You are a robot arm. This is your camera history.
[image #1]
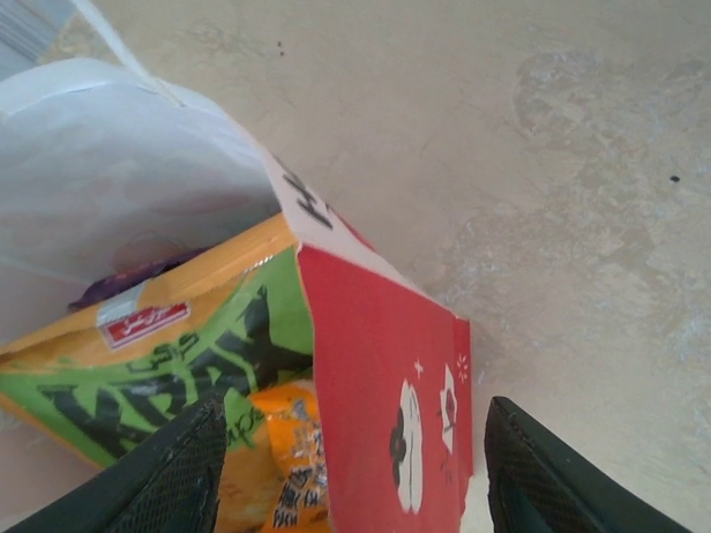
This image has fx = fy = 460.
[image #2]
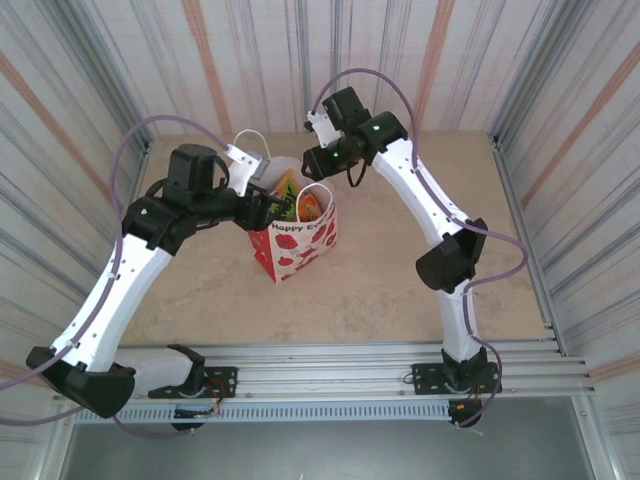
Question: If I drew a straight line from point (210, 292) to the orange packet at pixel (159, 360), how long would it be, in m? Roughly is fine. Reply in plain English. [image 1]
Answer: Around 0.04 metres.

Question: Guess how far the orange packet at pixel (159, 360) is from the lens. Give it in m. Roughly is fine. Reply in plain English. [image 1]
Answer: It's 0.17 metres away.

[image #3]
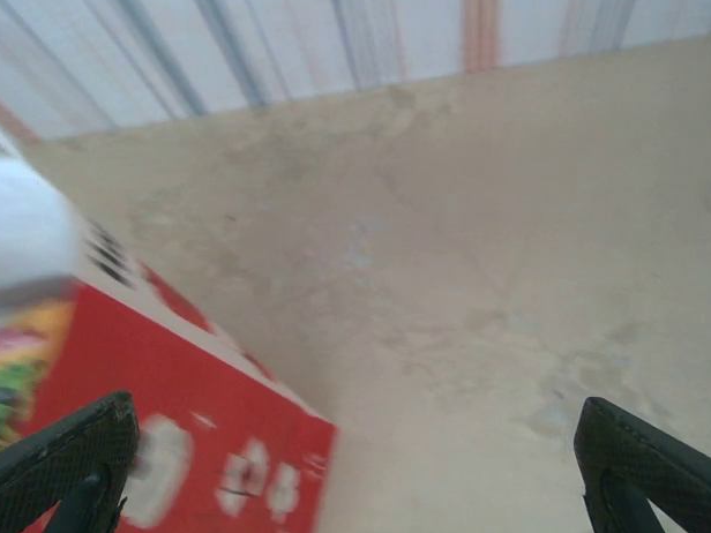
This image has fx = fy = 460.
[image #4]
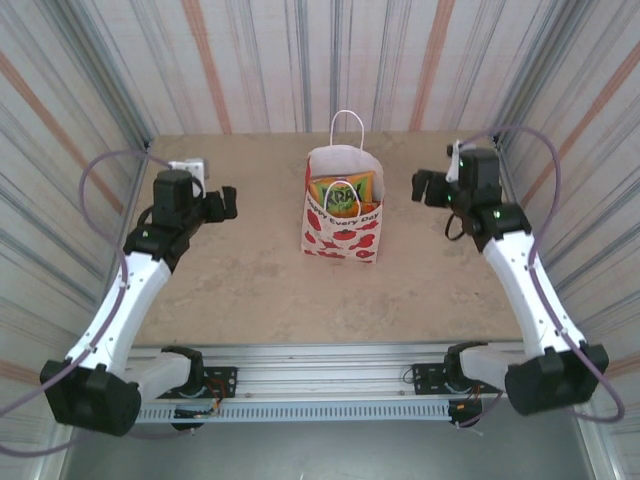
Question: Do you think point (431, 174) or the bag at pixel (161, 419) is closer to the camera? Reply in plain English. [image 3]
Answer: The bag at pixel (161, 419) sits closer.

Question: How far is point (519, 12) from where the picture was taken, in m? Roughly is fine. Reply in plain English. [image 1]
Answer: The camera is 0.37 metres from point (519, 12).

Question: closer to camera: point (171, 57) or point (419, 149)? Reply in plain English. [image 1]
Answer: Point (419, 149) is closer.

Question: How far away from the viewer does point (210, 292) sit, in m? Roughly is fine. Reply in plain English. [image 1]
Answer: Depth: 0.16 metres.

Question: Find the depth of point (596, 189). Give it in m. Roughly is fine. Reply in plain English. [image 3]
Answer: I'd say 0.41 metres.

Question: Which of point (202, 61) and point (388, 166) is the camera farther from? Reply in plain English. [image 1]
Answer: Probably point (202, 61).

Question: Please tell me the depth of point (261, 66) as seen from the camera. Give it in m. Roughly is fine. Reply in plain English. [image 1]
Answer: Point (261, 66) sits about 0.42 metres away.

